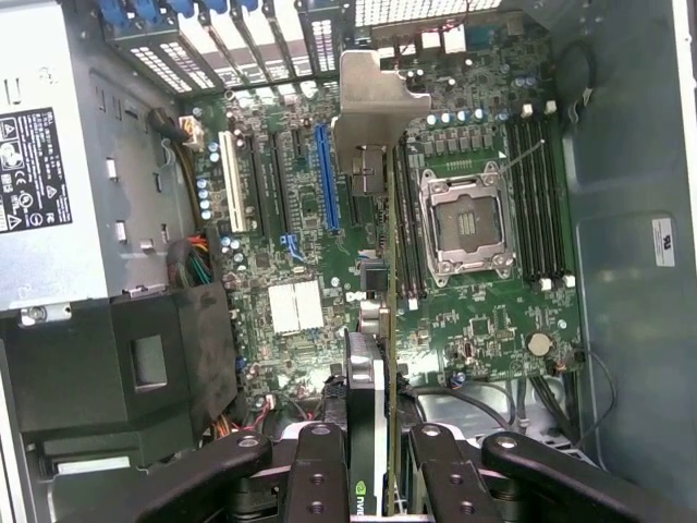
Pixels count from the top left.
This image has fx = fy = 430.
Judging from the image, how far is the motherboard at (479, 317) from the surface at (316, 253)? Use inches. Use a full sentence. A straight line from the motherboard at (479, 317) to the surface at (316, 253) would be 6.1 in long.
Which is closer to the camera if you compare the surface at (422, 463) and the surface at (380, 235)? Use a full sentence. Of the surface at (380, 235) and the surface at (422, 463), the one nearer the lens is the surface at (422, 463).
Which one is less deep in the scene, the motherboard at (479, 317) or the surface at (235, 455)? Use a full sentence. In the comparison between the motherboard at (479, 317) and the surface at (235, 455), the closer to the camera is the surface at (235, 455).
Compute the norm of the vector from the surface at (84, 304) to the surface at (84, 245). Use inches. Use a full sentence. As the crow flies, the surface at (84, 304) to the surface at (84, 245) is 1.3 in.
